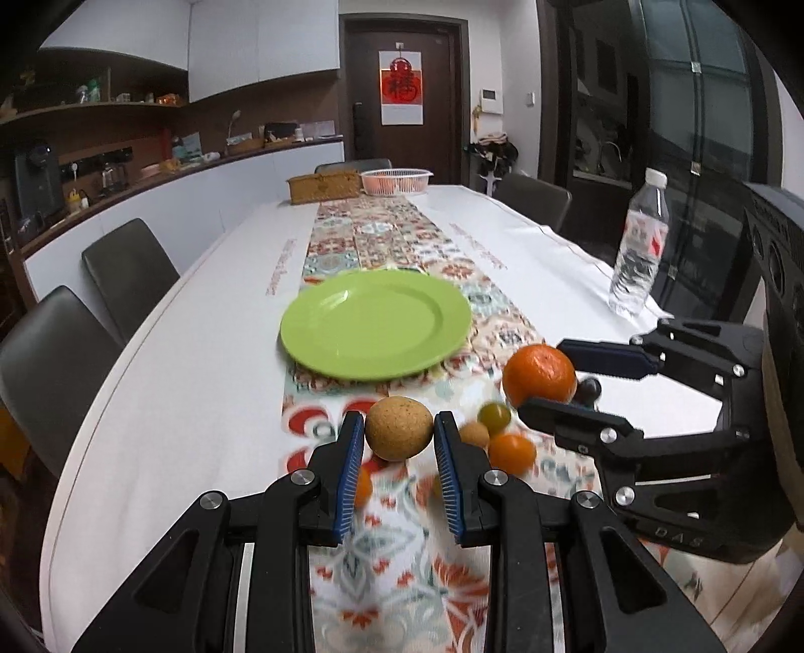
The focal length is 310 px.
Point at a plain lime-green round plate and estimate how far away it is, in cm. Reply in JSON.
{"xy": [374, 324], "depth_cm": 35.9}
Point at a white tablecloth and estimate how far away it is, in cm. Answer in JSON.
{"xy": [191, 381], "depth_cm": 29.3}
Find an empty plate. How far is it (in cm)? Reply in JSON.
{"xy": [321, 346], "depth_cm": 32.1}
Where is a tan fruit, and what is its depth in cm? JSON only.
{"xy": [399, 427], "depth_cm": 13.2}
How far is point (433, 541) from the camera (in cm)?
17.0
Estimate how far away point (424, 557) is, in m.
0.161
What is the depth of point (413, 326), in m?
0.352
